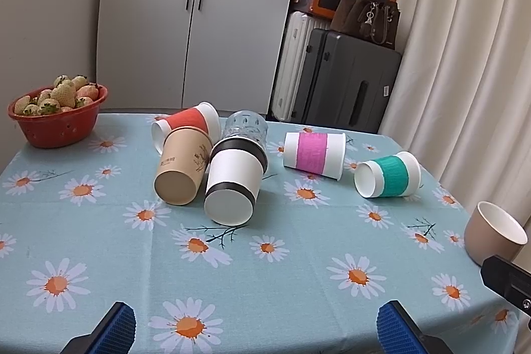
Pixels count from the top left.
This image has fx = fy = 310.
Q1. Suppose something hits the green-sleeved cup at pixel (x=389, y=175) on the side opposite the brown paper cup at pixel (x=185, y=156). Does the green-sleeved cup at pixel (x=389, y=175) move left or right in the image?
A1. left

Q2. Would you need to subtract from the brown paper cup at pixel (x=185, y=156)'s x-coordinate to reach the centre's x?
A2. no

